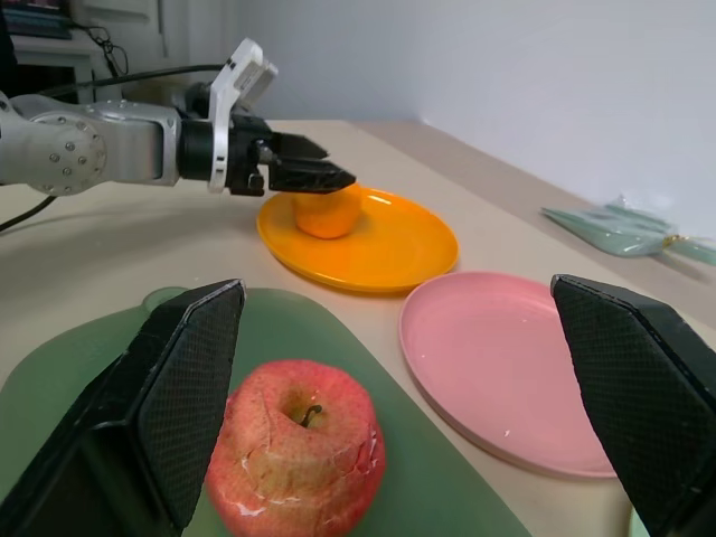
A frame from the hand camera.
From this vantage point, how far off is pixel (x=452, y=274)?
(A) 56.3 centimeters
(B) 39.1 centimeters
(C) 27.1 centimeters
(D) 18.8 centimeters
B
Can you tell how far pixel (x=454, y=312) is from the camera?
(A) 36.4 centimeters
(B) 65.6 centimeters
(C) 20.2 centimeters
A
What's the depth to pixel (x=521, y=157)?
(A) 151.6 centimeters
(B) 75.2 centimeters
B
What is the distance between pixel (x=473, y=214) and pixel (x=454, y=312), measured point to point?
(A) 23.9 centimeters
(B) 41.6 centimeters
A
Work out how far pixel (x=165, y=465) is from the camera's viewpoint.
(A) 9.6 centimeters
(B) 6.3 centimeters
B
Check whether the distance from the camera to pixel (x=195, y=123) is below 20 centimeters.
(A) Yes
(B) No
B
